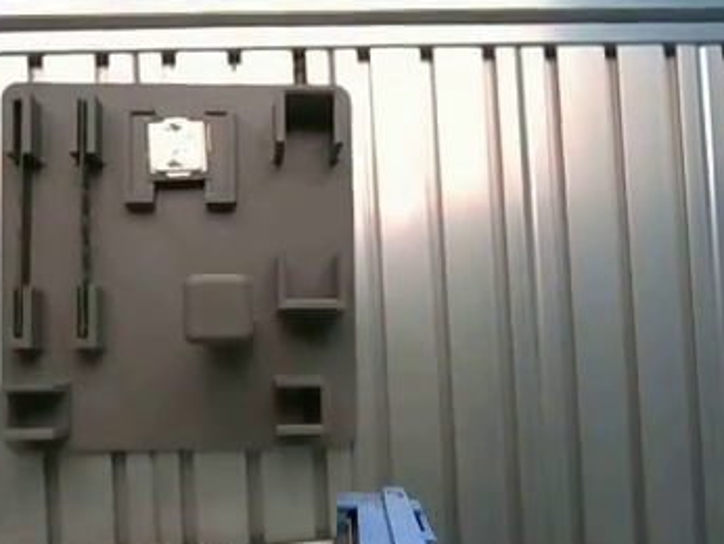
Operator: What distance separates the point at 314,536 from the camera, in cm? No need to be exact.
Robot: 48 centimeters.
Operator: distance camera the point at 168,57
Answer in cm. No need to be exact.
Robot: 52 centimeters.
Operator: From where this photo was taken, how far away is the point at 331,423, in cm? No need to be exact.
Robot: 45 centimeters.
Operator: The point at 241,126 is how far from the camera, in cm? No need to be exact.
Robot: 51 centimeters.
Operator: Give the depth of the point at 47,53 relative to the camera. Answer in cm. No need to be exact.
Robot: 51 centimeters.
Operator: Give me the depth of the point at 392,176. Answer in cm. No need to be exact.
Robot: 52 centimeters.
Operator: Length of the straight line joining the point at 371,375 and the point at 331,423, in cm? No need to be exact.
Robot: 6 centimeters.
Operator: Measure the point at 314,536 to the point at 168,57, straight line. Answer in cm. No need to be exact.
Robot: 31 centimeters.
